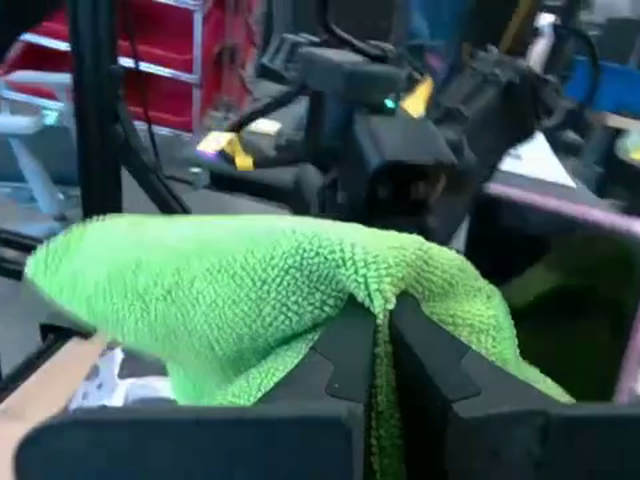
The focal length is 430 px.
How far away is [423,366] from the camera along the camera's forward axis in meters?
0.07

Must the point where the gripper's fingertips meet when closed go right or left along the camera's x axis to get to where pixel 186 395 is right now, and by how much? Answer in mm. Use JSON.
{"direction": "left", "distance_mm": 49}

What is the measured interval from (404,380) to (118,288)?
7.2 centimetres

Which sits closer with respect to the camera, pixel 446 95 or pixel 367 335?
pixel 367 335

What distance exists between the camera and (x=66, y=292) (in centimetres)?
11.2

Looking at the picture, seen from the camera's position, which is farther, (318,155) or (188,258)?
(318,155)

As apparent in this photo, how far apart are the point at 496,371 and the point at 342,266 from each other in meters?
0.04

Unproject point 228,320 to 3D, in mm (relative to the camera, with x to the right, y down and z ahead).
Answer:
(-21, 18, 99)

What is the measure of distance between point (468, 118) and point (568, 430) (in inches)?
15.04

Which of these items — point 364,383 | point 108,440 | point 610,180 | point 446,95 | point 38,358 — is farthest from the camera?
point 610,180

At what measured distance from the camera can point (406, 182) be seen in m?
0.22

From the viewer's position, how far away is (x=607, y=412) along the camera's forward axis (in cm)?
3.4

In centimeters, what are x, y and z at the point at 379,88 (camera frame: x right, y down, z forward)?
(3.4, -8.7, 24.8)

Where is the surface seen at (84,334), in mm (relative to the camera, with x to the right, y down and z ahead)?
(-269, 108, 505)

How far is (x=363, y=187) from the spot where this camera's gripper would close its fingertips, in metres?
0.12

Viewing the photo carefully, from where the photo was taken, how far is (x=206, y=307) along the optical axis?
101 mm

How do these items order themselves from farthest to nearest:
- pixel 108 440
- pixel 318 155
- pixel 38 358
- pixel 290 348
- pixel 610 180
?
1. pixel 610 180
2. pixel 38 358
3. pixel 318 155
4. pixel 290 348
5. pixel 108 440

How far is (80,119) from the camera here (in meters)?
0.42

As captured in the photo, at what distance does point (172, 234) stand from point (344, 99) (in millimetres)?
164

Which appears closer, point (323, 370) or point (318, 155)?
point (323, 370)

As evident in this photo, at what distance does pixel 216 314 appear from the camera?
0.328 feet

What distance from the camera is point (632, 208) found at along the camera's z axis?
1702 millimetres

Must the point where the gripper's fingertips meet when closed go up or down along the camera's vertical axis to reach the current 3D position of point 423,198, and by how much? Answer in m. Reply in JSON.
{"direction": "up", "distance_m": 0.041}

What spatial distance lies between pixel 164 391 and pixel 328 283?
41.3cm

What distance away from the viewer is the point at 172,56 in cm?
221.6

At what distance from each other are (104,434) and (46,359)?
20.56 inches

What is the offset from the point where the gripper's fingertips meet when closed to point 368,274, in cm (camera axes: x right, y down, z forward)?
(-0.4, -1.1, -1.8)
